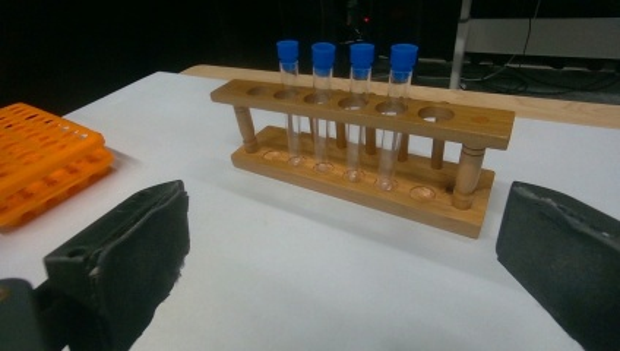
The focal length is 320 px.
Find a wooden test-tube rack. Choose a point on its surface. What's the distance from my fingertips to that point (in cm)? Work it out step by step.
Where the fingertips would meet: at (334, 193), depth ≈ 11.2 cm
Wooden test-tube rack: at (440, 193), depth ≈ 25.0 cm
Forward = object depth − fingertip depth = 25.0 − 11.2 = 13.8 cm
Right of the fingertips ≈ 9.5 cm
Down from the fingertips ≈ 0.8 cm
Total distance = √(forward² + right² + down²) = √(13.8² + 9.5² + 0.8²) = 16.8 cm
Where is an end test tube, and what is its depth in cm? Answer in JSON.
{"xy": [404, 56], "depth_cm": 19.7}
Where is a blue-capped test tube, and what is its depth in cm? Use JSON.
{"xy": [363, 50], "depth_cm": 21.0}
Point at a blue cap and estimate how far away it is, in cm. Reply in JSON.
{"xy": [323, 48], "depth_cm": 22.0}
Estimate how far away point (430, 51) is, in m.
2.068
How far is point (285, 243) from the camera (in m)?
0.250
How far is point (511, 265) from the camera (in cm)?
8.2
